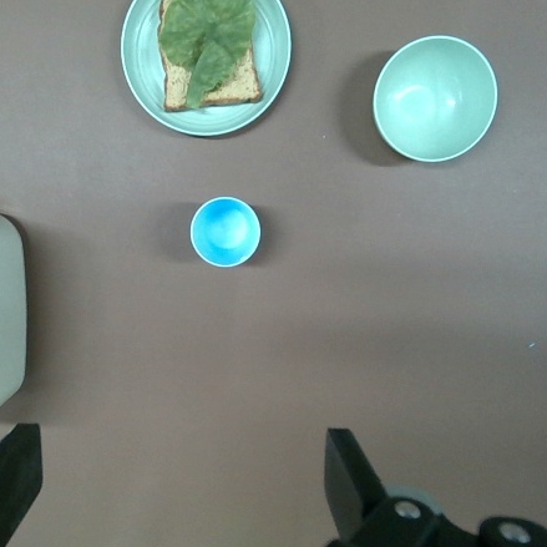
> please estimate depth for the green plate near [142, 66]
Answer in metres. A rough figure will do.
0.58m
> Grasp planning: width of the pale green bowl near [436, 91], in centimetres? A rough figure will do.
13cm
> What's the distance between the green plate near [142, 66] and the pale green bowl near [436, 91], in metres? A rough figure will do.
0.35m
